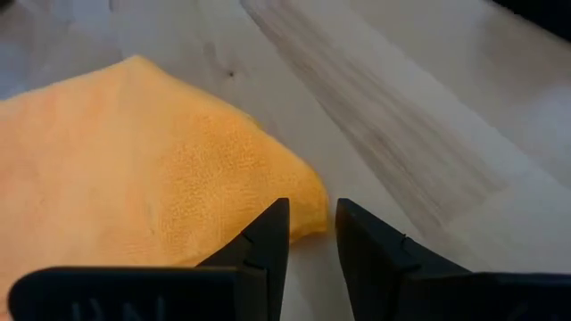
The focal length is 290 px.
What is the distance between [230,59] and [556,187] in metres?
0.174

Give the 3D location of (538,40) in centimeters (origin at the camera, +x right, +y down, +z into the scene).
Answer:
(11.1, -5.4, 12.6)

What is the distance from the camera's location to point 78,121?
180 mm

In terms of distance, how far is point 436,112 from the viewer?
127 mm

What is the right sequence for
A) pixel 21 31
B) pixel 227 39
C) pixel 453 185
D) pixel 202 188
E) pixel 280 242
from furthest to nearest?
pixel 21 31 > pixel 227 39 > pixel 202 188 > pixel 453 185 > pixel 280 242

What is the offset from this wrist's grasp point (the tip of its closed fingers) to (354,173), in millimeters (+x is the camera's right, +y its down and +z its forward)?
(19, -15, 17)

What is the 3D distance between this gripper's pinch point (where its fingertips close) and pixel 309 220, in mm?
8

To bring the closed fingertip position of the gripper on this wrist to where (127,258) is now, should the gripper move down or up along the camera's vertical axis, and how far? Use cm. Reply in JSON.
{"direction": "down", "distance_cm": 2.6}

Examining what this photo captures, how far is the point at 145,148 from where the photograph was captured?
0.155 meters

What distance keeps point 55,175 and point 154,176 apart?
0.075 metres

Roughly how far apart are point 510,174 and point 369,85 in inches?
2.80

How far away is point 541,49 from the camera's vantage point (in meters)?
0.124

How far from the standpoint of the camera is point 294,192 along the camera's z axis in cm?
12.1

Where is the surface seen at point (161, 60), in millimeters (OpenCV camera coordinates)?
(-93, -76, 211)

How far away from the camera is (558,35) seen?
0.123m

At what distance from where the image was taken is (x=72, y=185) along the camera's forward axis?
0.536ft

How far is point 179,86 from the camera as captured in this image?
0.167 metres

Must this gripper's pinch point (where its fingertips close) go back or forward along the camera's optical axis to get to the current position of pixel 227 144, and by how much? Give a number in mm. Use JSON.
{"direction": "forward", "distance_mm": 27}

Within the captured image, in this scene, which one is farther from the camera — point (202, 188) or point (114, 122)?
point (114, 122)

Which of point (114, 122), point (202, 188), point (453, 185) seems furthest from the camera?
point (114, 122)

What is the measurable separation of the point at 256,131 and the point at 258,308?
0.315 ft

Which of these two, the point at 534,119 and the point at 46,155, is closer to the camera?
the point at 534,119

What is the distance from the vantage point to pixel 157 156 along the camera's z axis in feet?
0.492

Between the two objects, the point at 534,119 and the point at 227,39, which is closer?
the point at 534,119

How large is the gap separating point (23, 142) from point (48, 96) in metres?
0.034

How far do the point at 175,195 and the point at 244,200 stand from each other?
3.7cm

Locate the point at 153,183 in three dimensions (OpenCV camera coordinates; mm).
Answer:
(-67, 10, 145)
